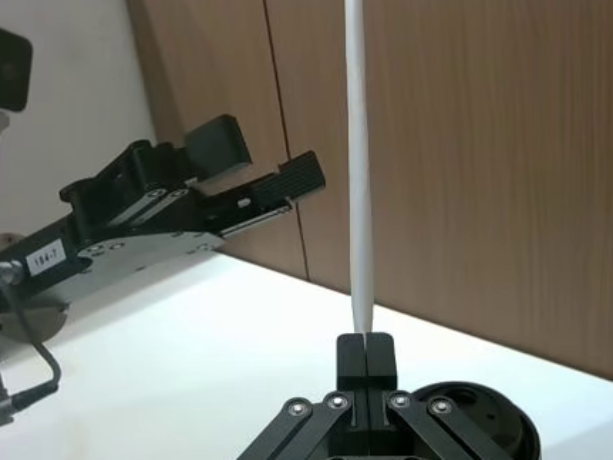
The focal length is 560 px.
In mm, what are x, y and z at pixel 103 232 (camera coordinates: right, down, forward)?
(-74, 1, 207)

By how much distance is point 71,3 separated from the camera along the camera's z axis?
85.1 centimetres

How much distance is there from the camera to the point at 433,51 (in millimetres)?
506

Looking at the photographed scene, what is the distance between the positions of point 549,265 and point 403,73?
0.227 m

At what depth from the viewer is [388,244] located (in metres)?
0.637

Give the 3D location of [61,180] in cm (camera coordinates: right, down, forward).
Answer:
(-38.6, -7.9, 89.4)

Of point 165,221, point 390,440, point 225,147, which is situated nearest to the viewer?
point 390,440

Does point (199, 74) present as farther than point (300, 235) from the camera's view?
Yes

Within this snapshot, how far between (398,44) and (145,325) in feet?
1.516

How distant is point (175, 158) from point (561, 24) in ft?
1.149

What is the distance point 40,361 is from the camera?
677 millimetres

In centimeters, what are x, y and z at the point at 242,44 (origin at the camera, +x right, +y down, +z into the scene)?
(-8.2, -23.8, 71.7)

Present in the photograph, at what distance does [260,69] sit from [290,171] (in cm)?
48.4

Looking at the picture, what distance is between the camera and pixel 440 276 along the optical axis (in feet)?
1.951

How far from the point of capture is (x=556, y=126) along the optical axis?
1.449 feet

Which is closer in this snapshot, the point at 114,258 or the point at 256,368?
the point at 114,258

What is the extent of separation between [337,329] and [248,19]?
0.393 meters

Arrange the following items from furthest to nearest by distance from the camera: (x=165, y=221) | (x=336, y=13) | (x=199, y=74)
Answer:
(x=199, y=74) > (x=336, y=13) > (x=165, y=221)

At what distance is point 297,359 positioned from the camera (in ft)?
1.946

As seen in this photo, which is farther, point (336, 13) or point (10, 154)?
point (10, 154)

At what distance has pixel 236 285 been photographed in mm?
798

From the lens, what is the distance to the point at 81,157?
2.975ft

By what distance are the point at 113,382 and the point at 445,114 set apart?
1.453 feet
